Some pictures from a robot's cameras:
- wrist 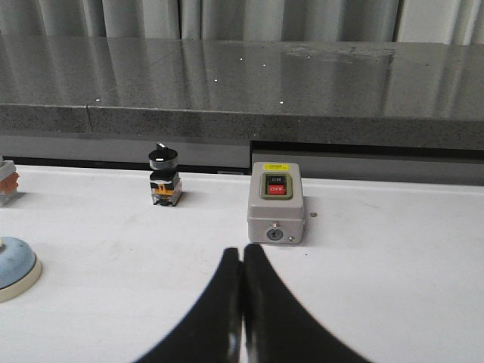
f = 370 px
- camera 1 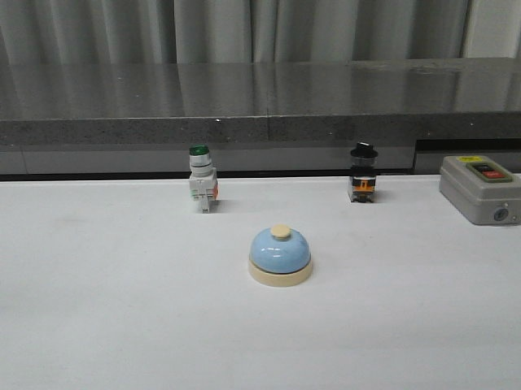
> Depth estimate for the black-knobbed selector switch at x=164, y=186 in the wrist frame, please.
17.7 inches.
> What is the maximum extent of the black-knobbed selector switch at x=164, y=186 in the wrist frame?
3.1 inches.
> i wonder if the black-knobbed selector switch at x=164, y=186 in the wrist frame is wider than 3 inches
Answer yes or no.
No.
